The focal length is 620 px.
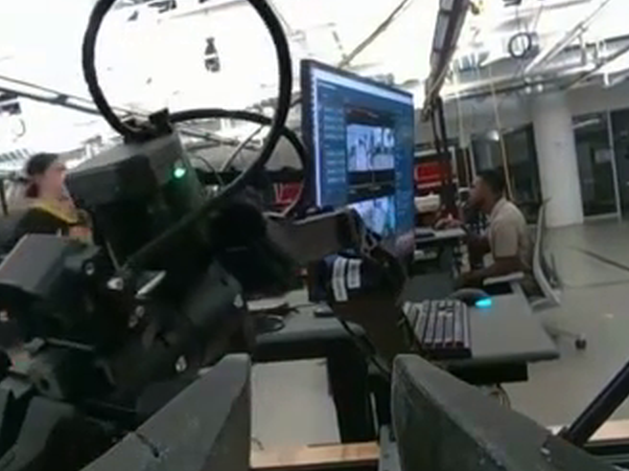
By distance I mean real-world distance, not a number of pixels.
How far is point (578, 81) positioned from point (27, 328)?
5.842 m

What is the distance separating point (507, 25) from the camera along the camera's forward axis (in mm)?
5396

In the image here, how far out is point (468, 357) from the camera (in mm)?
1228

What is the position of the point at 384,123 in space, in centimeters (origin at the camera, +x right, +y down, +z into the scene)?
(16.6, -27.0, 154.5)

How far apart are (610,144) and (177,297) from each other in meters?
5.824

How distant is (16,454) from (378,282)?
1.315 ft

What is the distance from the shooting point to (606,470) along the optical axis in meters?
0.067

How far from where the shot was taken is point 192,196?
34.1cm

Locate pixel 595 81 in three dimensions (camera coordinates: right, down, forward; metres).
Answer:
(2.352, -1.291, 5.496)

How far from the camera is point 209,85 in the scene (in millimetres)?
5180

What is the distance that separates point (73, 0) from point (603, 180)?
448.1 cm

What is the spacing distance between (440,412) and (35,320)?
0.242m

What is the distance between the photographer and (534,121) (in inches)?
215.38

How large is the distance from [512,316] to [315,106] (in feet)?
2.435

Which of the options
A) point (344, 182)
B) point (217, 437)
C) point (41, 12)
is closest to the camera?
point (217, 437)

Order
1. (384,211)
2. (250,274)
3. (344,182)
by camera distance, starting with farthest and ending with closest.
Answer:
1. (384,211)
2. (344,182)
3. (250,274)

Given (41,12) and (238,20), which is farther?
(238,20)

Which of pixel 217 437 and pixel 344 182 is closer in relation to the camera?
pixel 217 437

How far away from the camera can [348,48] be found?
16.899ft

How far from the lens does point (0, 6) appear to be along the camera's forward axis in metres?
4.292

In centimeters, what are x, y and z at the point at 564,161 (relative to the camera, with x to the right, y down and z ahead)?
(212.1, -62.1, 551.6)

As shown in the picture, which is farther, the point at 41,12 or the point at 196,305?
the point at 41,12

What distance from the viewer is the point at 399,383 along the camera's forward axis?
0.100m
